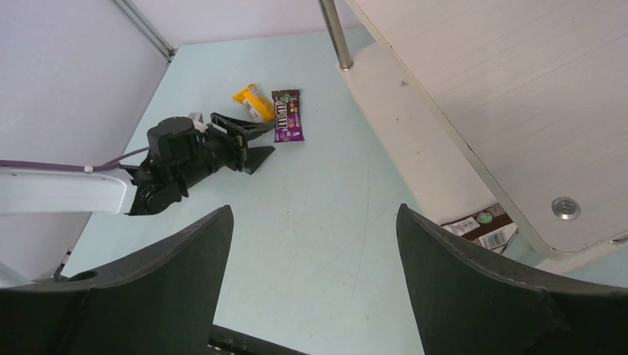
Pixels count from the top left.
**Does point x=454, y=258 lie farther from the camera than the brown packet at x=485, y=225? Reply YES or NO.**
NO

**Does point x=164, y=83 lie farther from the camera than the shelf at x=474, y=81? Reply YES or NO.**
YES

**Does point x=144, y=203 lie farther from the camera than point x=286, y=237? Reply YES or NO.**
NO

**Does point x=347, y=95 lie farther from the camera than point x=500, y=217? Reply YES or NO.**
YES

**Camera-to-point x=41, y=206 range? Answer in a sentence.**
It's roughly 38.8 cm from the lens.

